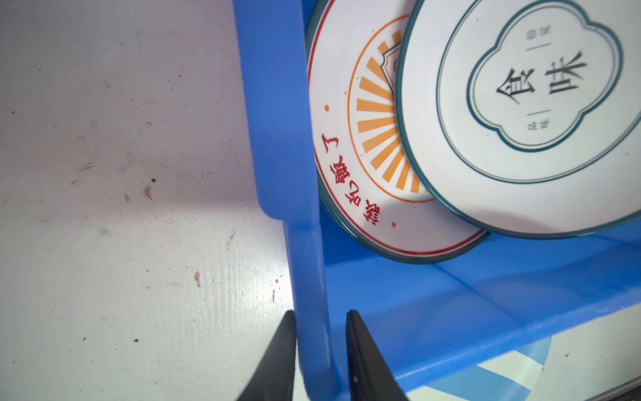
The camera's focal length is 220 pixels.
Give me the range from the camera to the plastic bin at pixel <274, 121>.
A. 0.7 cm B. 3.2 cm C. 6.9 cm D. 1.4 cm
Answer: C.
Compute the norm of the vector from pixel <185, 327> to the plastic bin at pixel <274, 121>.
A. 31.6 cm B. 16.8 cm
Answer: B.
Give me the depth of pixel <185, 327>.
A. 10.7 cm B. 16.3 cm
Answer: B.
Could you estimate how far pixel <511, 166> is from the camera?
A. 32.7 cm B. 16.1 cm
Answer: B.
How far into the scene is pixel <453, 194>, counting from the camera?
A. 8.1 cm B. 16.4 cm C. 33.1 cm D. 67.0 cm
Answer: B.
